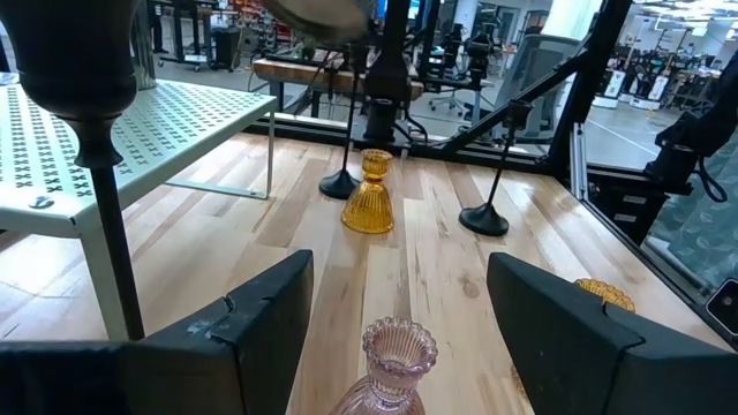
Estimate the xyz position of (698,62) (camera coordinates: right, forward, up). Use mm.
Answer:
(2949, 3346, 1350)

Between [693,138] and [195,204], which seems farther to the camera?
[693,138]

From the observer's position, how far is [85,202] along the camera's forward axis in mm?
202

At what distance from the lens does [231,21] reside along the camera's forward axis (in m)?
3.431

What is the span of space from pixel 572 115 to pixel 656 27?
379.8 centimetres

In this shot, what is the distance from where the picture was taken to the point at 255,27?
3457 mm

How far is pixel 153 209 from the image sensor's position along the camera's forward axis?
0.465m

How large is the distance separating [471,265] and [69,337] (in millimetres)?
393

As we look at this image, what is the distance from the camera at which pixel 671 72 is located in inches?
135.54

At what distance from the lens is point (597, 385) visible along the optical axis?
6.4 centimetres

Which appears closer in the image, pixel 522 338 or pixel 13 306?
pixel 522 338

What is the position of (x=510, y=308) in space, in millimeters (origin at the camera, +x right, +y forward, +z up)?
(34, 93, -24)

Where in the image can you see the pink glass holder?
[397,368]

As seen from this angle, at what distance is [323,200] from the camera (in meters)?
0.548

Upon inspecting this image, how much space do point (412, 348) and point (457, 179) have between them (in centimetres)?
53.1

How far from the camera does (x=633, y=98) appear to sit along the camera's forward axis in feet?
11.823

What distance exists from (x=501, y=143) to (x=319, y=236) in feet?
1.826

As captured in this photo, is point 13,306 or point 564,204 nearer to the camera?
point 13,306
